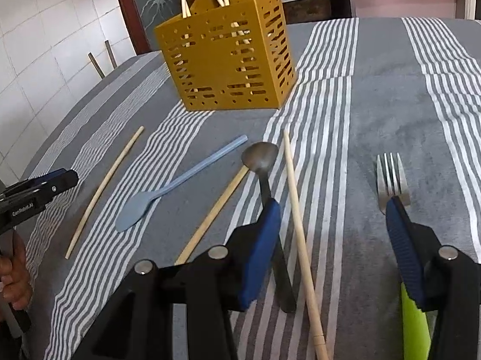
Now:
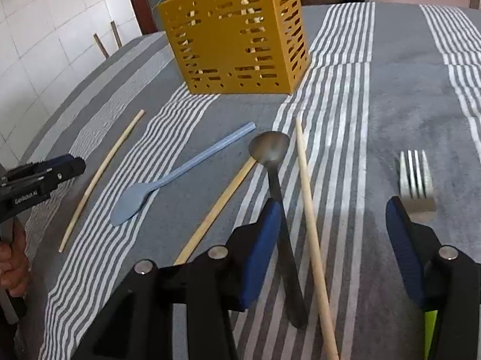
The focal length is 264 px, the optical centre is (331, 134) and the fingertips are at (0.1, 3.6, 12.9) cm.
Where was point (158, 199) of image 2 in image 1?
[160, 206]
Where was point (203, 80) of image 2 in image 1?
[198, 98]
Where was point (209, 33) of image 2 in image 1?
[202, 54]
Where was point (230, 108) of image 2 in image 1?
[224, 122]
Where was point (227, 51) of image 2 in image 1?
[219, 70]
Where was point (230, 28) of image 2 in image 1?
[221, 49]
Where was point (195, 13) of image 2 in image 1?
[189, 35]
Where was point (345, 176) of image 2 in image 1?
[328, 179]
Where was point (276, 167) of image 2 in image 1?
[266, 174]
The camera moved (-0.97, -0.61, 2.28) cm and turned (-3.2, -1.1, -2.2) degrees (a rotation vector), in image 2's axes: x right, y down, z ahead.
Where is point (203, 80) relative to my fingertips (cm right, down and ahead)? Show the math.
Same point in image 1: (198, 98)
Lens distortion: too large to triangulate
Depth ≈ 28.9 cm
Right of the camera ≈ -15.5 cm
Down from the camera ≈ -6.5 cm
Offset = (right, down, depth) - fingertips = (-15.5, -6.5, 28.9) - (0.1, 3.6, 12.9) = (-15.6, -10.1, 16.0) cm
Would the fingertips close on that exact spot? no
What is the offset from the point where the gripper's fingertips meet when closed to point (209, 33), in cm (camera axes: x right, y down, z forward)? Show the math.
Same point in image 1: (202, 54)
Lens distortion: too large to triangulate
Depth ≈ 24.2 cm
Right of the camera ≈ -12.9 cm
Down from the camera ≈ -10.7 cm
Offset = (right, down, depth) - fingertips = (-12.9, -10.7, 24.2) - (0.1, 3.6, 12.9) = (-13.0, -14.3, 11.3) cm
Would the fingertips close on that exact spot? no
